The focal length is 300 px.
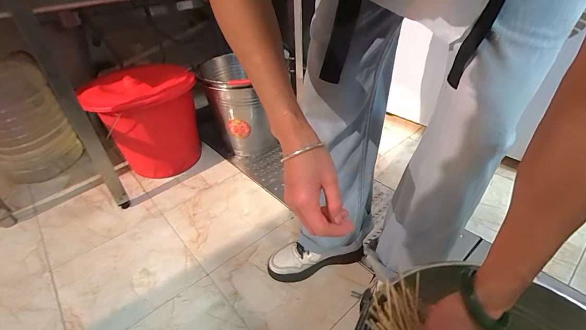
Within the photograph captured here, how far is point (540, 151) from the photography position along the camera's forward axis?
10.35 inches

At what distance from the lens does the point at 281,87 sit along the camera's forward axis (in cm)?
33.0

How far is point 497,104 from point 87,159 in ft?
4.237

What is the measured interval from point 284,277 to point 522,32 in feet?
2.074

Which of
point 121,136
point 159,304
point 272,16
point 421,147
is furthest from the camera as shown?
point 121,136

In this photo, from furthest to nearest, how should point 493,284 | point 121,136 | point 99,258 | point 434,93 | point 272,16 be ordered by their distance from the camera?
point 434,93, point 121,136, point 99,258, point 272,16, point 493,284

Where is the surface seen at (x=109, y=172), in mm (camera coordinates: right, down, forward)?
(-620, 24, 1029)

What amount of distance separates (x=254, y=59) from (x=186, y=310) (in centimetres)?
59.0

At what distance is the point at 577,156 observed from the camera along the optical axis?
237 mm

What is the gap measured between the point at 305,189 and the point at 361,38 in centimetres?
29.8

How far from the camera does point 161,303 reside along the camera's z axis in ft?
2.275

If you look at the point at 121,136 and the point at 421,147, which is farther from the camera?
the point at 121,136

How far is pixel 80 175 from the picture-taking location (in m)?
1.107

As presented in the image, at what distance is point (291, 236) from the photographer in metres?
0.843

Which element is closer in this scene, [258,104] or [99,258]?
[99,258]

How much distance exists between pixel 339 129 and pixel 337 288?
1.274 ft

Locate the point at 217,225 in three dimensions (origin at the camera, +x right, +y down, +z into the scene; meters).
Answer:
(-0.221, 0.177, 0.885)

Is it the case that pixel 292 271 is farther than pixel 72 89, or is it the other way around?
pixel 72 89

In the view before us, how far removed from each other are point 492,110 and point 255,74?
0.955 ft

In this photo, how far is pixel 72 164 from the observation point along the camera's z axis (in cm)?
112.1

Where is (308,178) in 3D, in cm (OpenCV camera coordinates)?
(1.6, 1.4, 31.5)

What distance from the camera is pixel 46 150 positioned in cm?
98.3

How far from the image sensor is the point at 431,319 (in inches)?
12.97
